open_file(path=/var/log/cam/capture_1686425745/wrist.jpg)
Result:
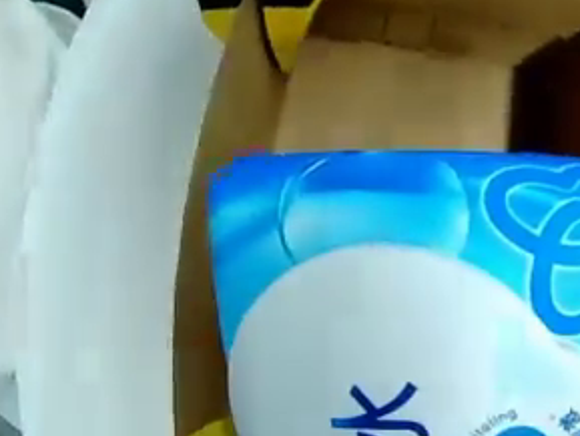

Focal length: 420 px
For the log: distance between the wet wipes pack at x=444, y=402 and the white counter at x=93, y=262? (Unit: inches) 9.6in
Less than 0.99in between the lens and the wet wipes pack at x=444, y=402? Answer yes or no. No
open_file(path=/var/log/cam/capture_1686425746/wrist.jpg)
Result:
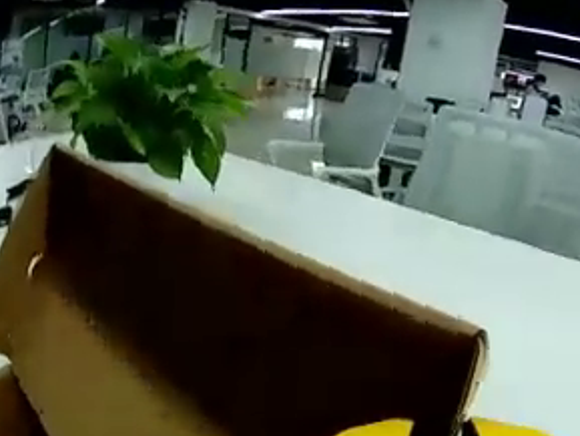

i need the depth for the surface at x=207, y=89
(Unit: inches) 26.2in
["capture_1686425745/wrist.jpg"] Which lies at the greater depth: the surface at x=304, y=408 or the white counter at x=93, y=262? The white counter at x=93, y=262
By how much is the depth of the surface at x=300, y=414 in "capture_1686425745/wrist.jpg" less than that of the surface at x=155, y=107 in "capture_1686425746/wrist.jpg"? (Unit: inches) 22.3in
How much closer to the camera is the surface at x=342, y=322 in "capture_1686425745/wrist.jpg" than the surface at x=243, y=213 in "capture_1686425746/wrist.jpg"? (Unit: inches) 31.5in
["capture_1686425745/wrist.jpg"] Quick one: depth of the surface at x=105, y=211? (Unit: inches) 9.8in
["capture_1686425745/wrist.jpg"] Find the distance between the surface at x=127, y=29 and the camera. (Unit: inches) 10.4in
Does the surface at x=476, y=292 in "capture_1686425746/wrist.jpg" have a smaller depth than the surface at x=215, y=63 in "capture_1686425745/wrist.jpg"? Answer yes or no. No
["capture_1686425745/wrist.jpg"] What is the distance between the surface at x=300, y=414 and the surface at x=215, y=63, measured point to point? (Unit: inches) 8.9in
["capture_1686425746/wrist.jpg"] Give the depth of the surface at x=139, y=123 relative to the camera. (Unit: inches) 24.7in
